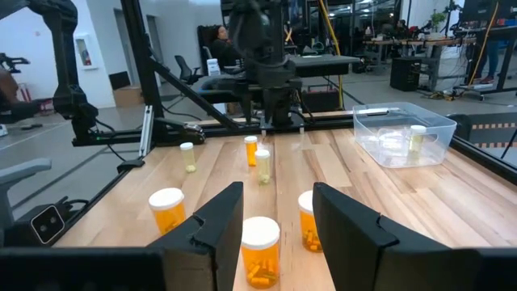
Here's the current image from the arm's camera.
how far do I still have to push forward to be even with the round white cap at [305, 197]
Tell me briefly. Something like 18 centimetres.
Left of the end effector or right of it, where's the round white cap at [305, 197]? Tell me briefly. right
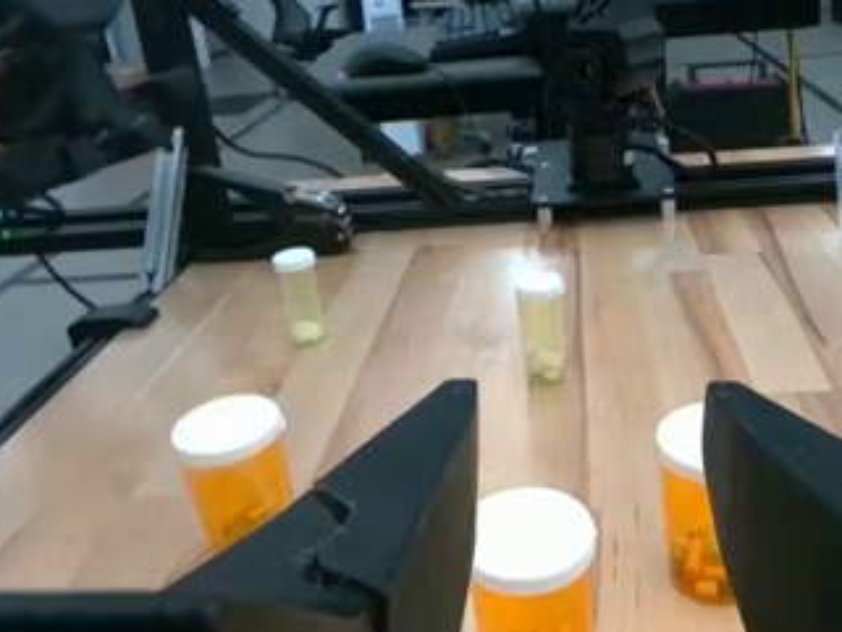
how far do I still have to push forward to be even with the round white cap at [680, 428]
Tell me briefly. Something like 18 centimetres.
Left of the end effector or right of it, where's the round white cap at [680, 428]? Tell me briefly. right
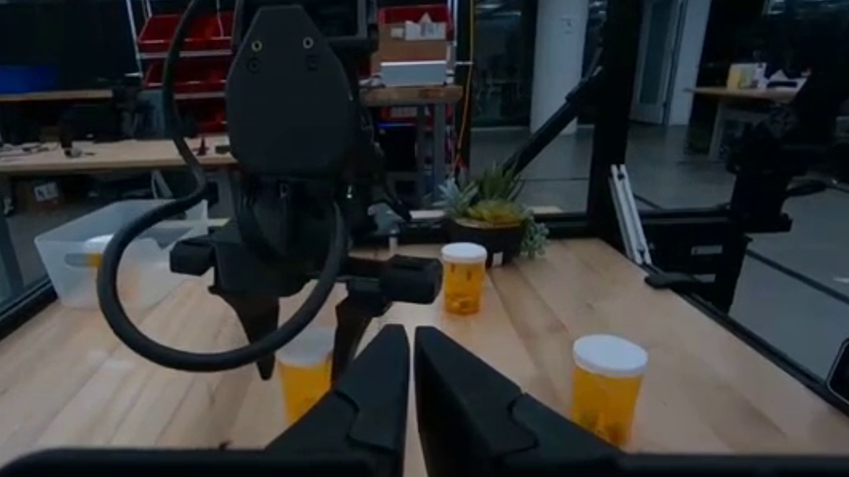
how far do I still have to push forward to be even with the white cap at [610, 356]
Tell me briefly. Something like 20 centimetres.
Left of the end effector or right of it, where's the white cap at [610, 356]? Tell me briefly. right
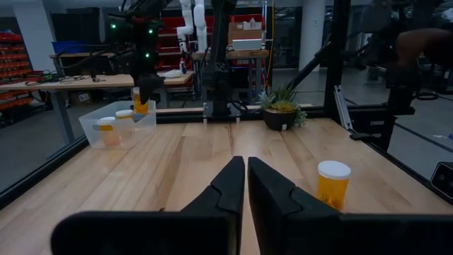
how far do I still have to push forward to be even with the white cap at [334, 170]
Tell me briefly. Something like 20 centimetres.
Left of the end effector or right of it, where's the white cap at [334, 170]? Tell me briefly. right
